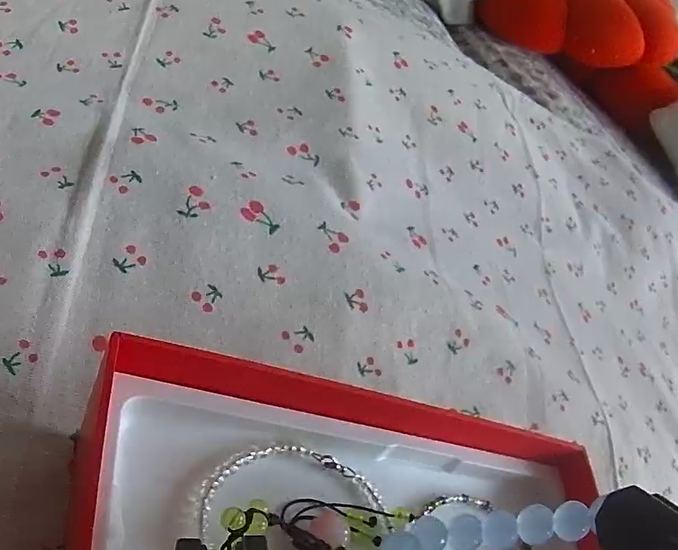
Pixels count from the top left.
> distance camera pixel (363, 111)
approx. 14.0 inches
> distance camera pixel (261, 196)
approx. 10.5 inches
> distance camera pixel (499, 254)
approx. 14.8 inches
